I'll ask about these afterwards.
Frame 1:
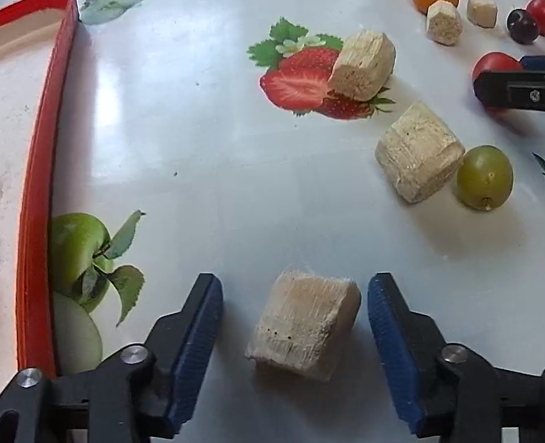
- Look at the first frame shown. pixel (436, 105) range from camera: 7.0 inches
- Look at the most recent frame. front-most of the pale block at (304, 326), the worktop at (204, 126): the pale block
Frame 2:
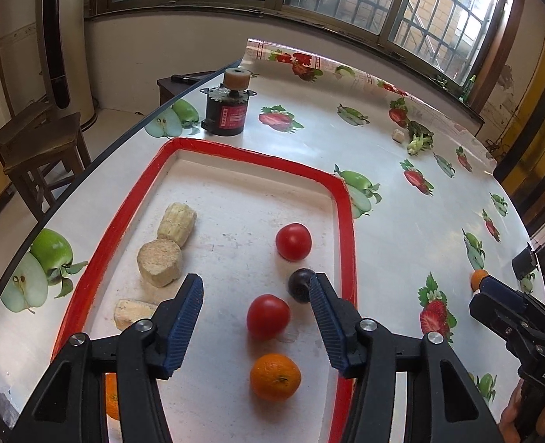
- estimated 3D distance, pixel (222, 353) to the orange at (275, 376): 1.8 inches
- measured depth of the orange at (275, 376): 5.1 inches
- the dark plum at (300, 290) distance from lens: 7.3 inches
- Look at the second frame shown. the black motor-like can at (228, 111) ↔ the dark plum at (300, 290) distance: 9.3 inches
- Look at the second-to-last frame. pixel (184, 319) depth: 3.8 inches
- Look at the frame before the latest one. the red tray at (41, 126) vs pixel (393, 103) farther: pixel (393, 103)
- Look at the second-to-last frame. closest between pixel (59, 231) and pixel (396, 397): pixel (396, 397)
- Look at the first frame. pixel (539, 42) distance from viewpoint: 8.6 inches
